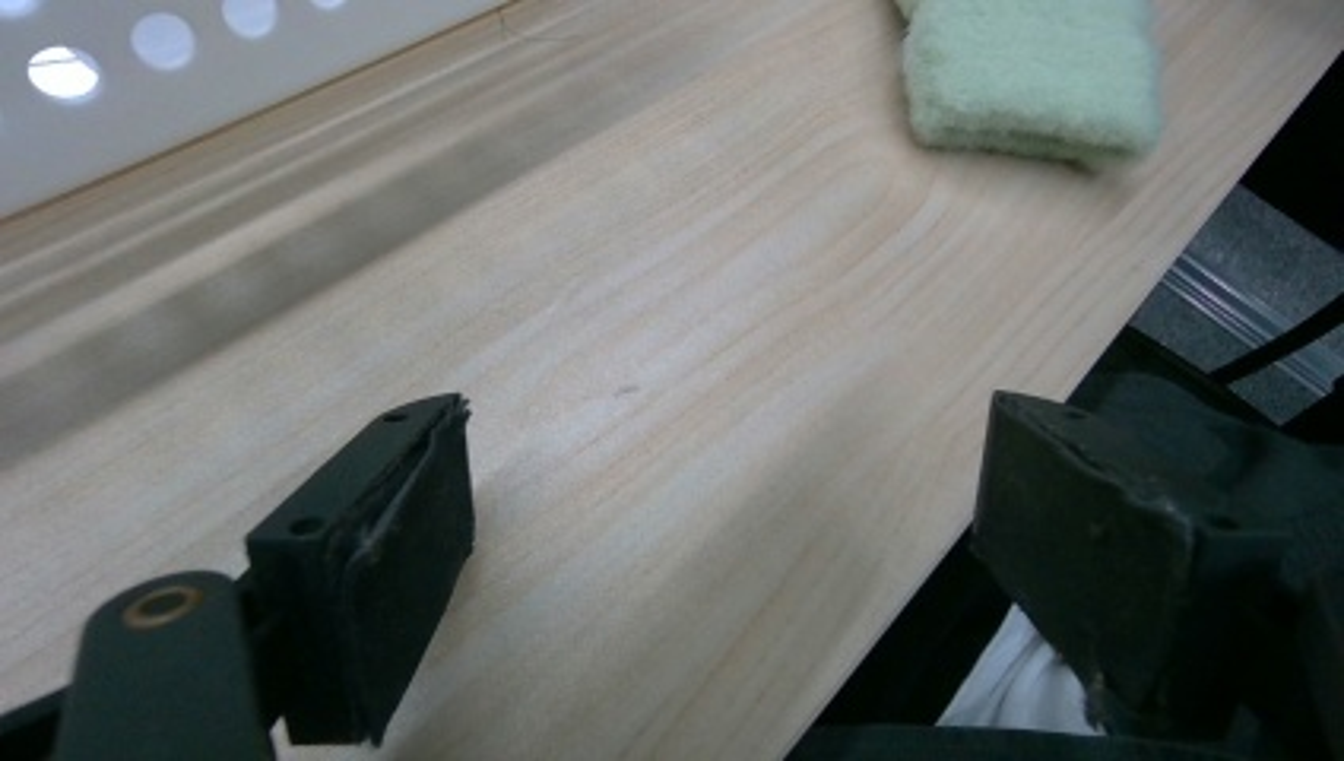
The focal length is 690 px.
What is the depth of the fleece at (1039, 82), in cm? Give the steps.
True size ≈ 5.9 cm
Endpoints: (908, 82), (1158, 82)
Size in the image = 1158 − 908 = 250 px
Distance from the camera = focal length × true size ÷ size in the image = 690 × 5.9 ÷ 250 = 16.3 cm
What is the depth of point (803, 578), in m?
0.109
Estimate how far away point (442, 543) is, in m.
0.079
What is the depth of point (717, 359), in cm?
12.5
